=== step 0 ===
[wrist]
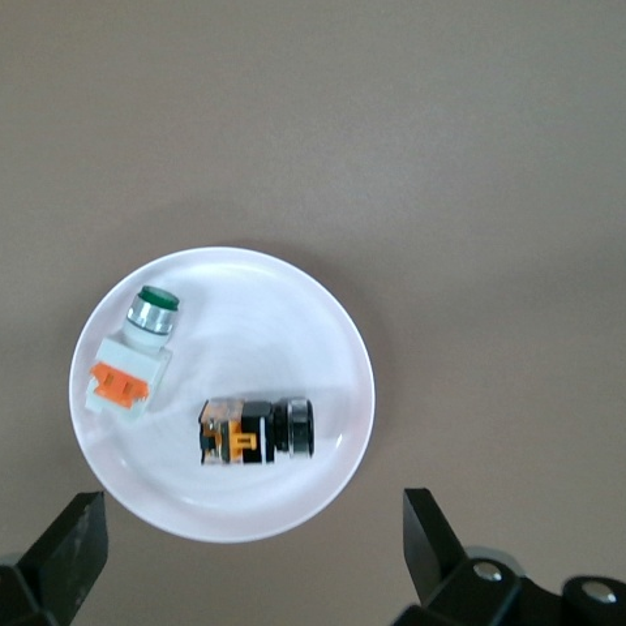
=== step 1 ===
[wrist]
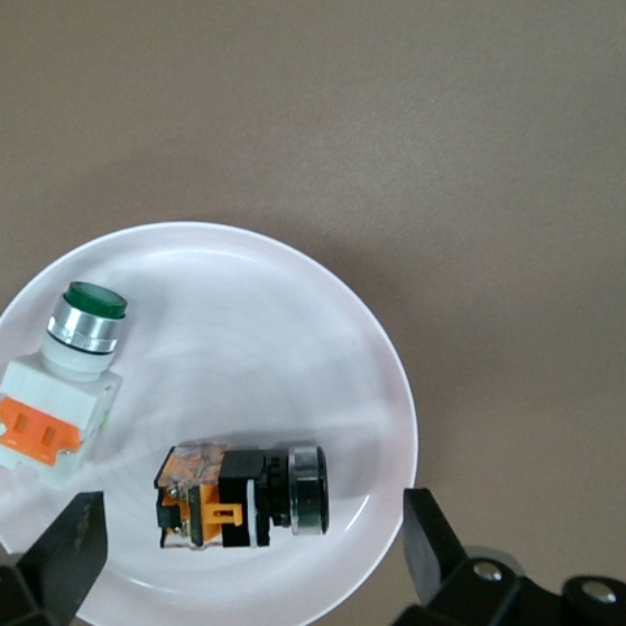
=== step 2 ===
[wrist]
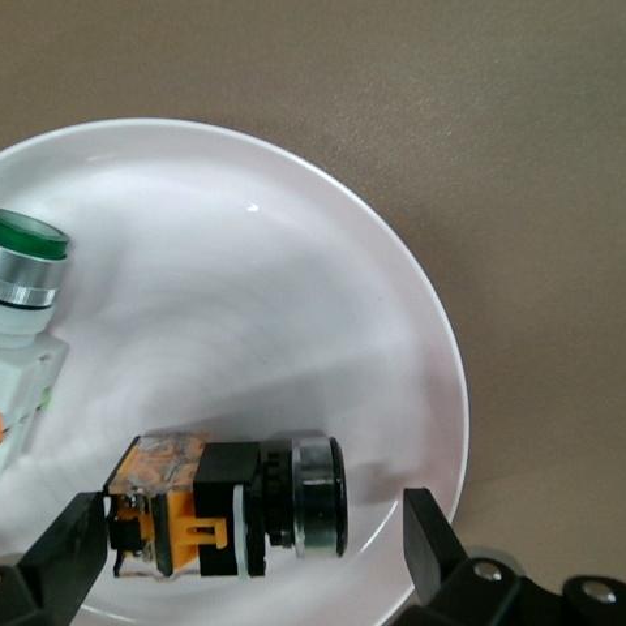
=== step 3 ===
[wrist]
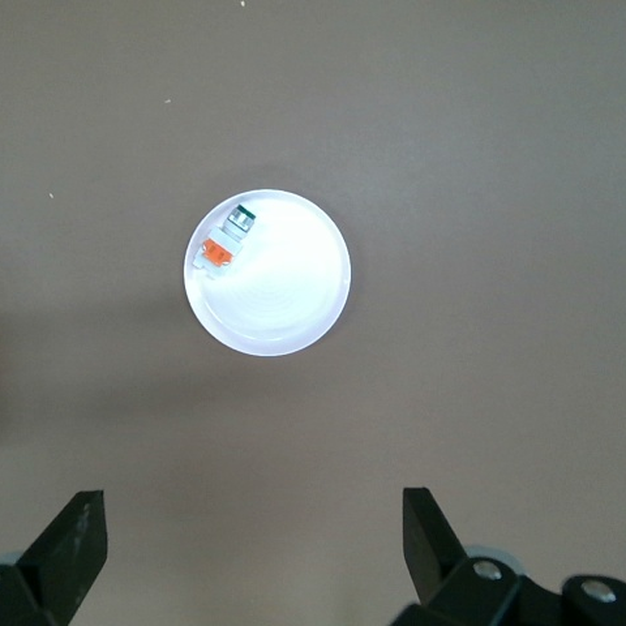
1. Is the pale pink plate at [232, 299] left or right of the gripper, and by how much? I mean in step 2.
left by 0.6 centimetres
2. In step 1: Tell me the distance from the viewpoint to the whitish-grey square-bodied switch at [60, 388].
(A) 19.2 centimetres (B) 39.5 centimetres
A
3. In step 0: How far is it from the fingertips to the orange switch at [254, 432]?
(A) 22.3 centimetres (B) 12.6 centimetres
B
